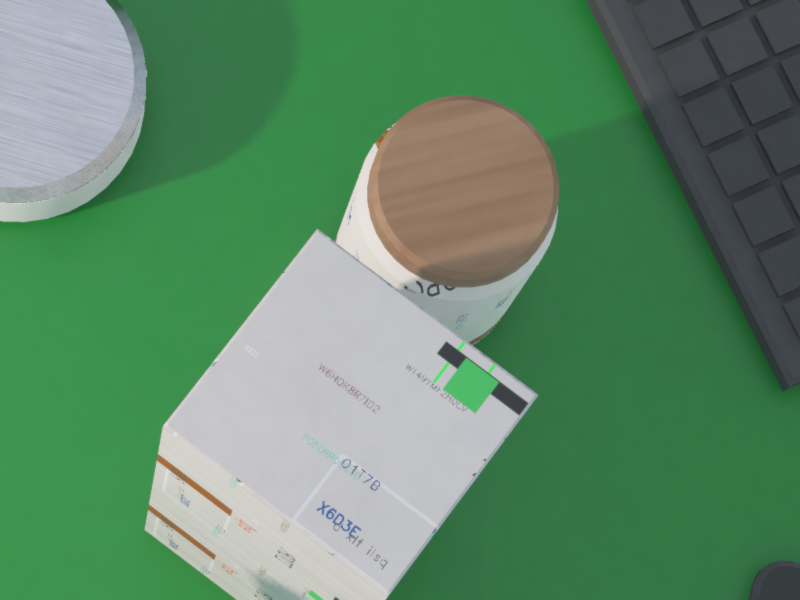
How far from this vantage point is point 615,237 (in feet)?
3.347

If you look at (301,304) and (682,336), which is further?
(682,336)

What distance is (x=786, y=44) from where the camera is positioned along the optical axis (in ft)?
3.358

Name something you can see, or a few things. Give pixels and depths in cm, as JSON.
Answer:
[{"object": "box", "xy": [327, 438], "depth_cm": 79.1}]

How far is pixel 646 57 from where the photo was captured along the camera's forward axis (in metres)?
1.020

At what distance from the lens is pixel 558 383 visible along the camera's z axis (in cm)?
100.7

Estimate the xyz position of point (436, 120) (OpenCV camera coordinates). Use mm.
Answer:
(11, -54, 901)

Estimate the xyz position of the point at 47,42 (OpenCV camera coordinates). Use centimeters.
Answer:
(-11.5, -8.4, 97.7)

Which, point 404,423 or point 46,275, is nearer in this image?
point 404,423

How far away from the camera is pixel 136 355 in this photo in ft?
3.260

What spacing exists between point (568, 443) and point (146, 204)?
0.534 ft

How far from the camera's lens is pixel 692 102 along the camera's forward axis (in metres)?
1.016

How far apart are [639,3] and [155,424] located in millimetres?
219

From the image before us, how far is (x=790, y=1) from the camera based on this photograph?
1027 millimetres

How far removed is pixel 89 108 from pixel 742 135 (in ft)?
0.729

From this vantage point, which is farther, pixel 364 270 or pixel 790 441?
pixel 790 441

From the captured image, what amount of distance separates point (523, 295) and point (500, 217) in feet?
0.390

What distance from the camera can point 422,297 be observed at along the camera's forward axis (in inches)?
36.00
